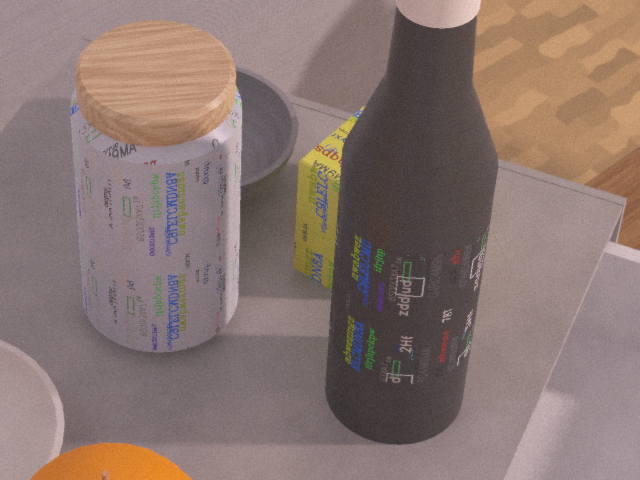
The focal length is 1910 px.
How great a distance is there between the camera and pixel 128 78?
75.3cm

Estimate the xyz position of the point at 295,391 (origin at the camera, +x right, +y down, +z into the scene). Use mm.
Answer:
(-11, 65, 824)

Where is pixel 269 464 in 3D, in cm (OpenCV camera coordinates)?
(-2.1, 9.4, 79.6)

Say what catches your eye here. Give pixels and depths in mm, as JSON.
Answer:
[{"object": "jar", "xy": [157, 184], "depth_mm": 756}]

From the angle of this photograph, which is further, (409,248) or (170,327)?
(170,327)

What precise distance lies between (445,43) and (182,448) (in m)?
0.227

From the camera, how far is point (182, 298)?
0.807 m

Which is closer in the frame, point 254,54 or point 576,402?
point 576,402

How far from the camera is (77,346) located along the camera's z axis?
0.837m

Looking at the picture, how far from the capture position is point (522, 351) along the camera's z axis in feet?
2.777

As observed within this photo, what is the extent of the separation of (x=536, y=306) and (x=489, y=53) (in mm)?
2289

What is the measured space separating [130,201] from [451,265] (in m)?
0.133

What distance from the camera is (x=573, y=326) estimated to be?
96.4 cm

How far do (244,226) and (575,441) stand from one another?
0.623 feet

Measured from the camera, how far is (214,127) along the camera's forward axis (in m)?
0.753

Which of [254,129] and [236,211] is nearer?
[236,211]

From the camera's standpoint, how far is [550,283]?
0.876 meters

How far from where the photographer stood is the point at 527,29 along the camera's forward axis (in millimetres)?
3171
